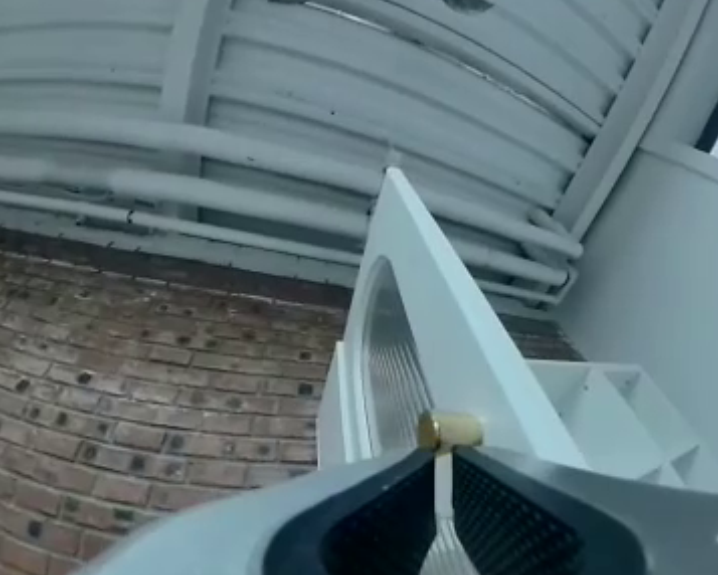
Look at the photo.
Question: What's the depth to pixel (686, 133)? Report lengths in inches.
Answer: 35.4 inches

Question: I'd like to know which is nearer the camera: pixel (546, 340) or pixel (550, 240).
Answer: Pixel (550, 240)

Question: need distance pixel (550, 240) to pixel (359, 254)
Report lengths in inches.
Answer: 31.5 inches

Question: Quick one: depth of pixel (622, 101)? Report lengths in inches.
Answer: 41.2 inches

